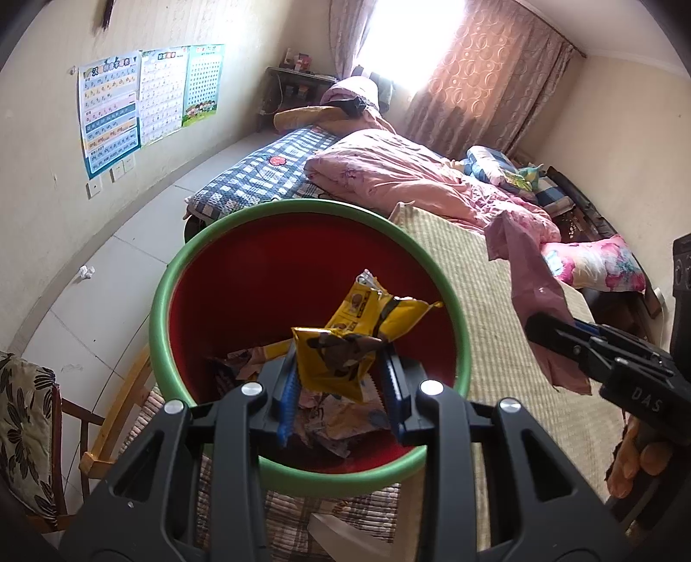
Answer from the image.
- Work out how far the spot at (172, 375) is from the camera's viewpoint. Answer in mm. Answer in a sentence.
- The depth is 102 millimeters.
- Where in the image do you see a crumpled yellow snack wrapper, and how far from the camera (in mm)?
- (345, 341), 100 millimeters
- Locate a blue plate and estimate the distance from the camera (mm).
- This image doesn't seem to have a blue plate in it.
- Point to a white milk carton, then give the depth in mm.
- I can't spot any white milk carton.
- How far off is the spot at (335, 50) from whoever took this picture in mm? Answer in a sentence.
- It's 2005 millimeters away.
